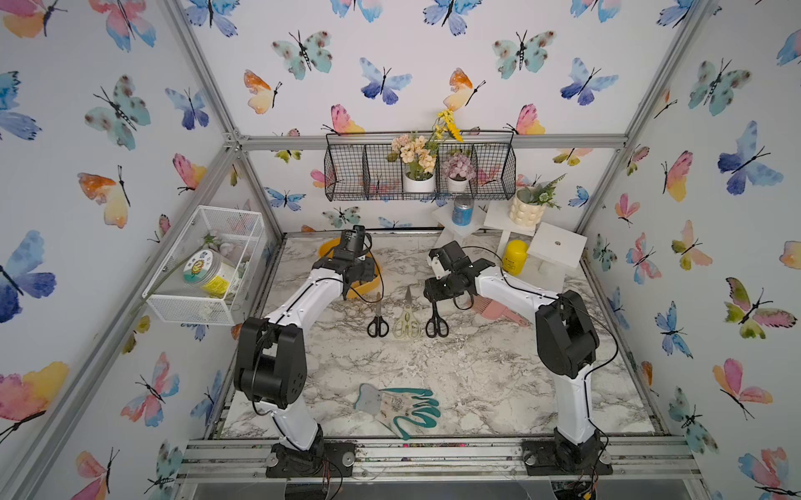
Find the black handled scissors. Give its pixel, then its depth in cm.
(379, 326), 98.3 cm
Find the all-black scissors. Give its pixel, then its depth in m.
(435, 326), 0.983 m
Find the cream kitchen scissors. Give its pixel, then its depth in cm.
(407, 323), 98.3 cm
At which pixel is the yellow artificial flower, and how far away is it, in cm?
(448, 116), 83.3 cm
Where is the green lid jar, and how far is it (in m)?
(200, 266), 0.651 m
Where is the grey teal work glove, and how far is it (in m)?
(390, 405), 0.821 m
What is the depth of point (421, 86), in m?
0.871
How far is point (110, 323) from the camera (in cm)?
54.9
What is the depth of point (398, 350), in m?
0.935
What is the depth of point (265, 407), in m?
0.517
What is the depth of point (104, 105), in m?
0.595
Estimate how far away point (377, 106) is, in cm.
89.9
